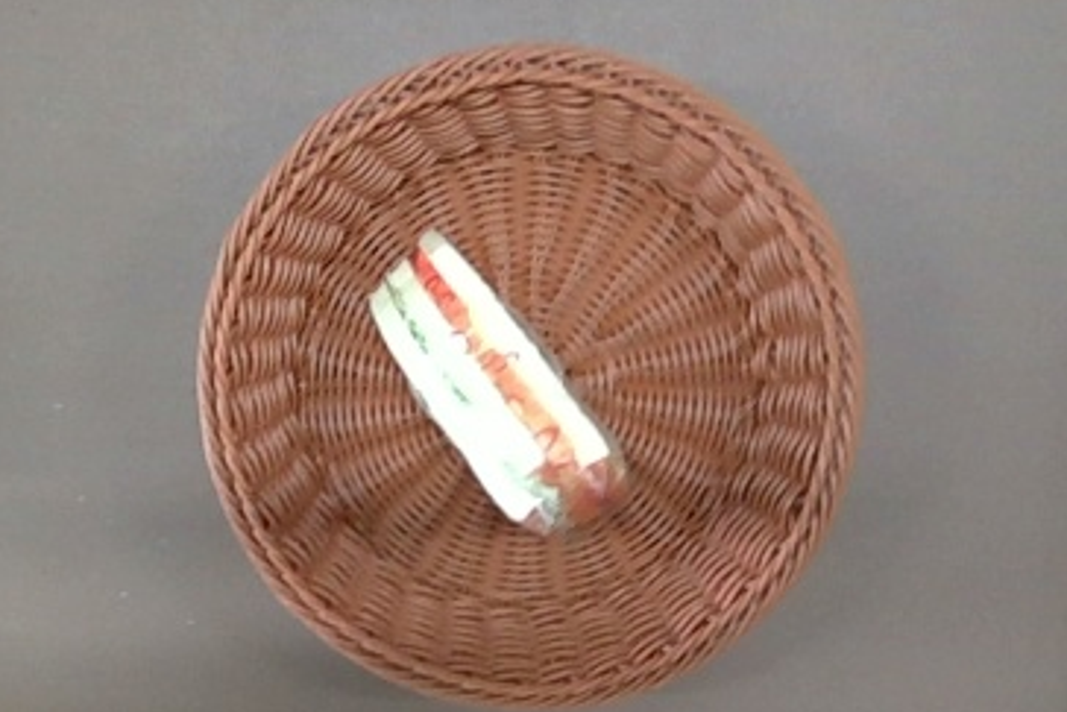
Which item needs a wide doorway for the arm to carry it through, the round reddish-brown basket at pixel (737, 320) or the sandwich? the round reddish-brown basket
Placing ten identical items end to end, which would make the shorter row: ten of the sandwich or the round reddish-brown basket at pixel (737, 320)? the sandwich
